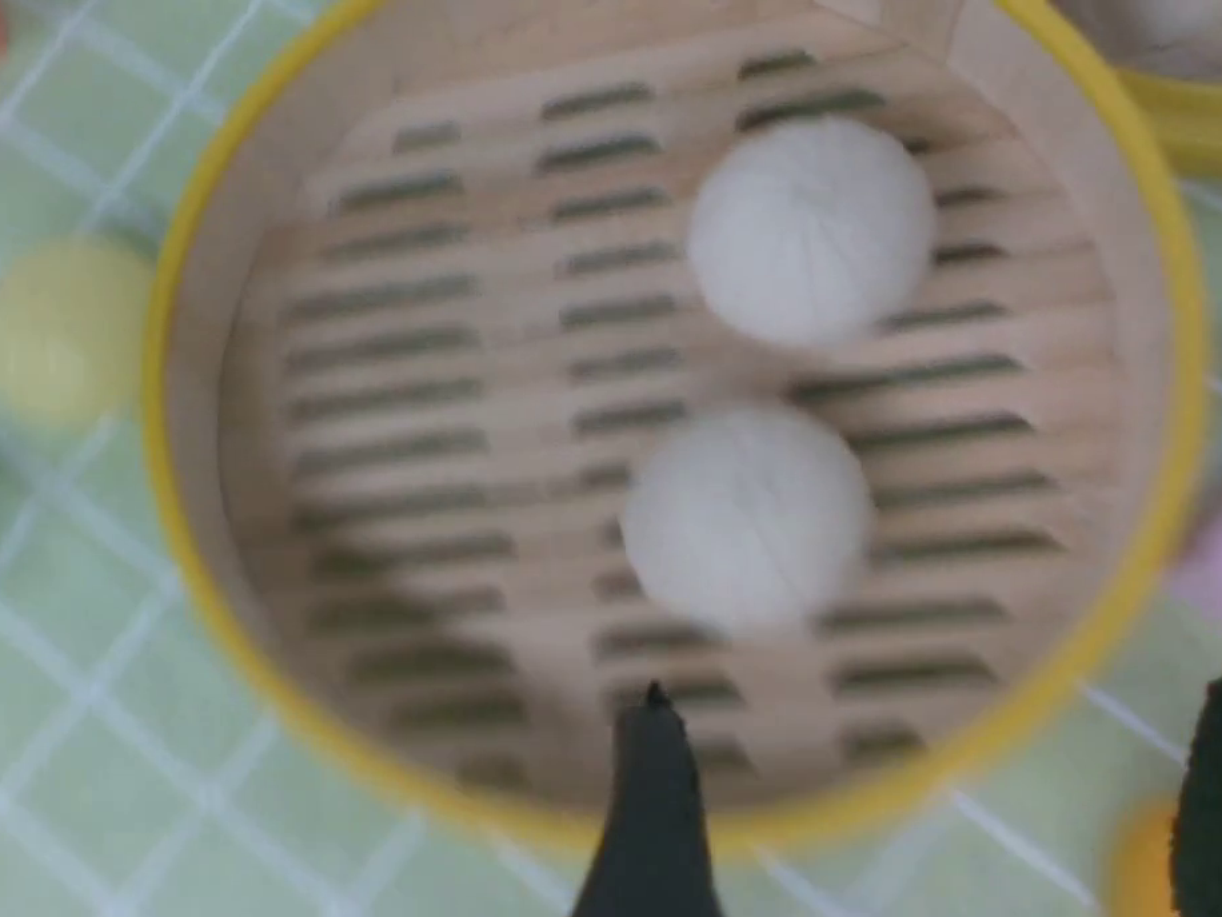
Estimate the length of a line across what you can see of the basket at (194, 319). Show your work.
Physical size ≈ 22.1 cm
Edge pixels: (147, 425), (1206, 425)
Size in the image = 1206 − 147 = 1059 px
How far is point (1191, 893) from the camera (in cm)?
10.7
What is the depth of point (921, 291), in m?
0.292
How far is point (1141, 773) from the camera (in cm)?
29.4
